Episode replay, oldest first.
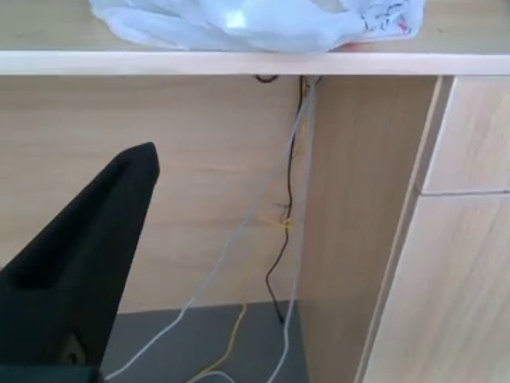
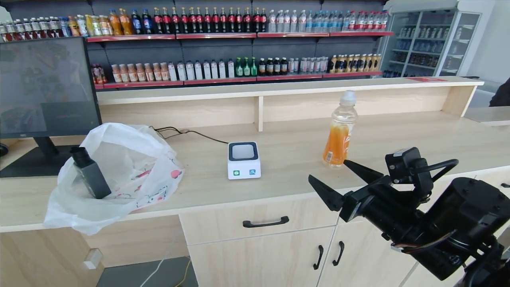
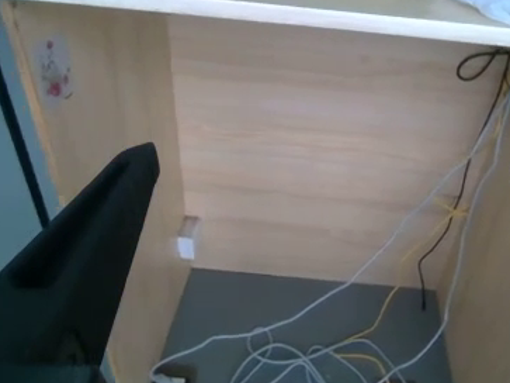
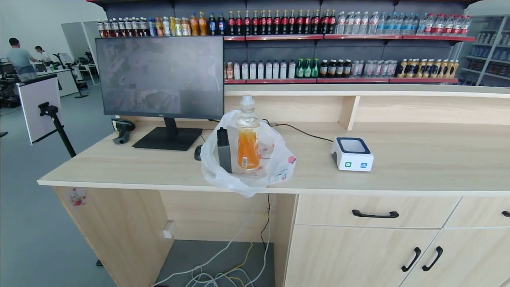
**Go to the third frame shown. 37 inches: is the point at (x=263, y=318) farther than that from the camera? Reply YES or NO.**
YES

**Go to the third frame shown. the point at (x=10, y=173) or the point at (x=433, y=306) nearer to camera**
The point at (x=433, y=306)

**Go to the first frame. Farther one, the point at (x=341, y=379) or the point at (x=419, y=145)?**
The point at (x=341, y=379)

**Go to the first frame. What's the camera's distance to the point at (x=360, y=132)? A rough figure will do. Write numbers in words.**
Twenty-four inches

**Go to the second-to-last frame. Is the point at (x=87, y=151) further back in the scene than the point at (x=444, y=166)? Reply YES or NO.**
NO

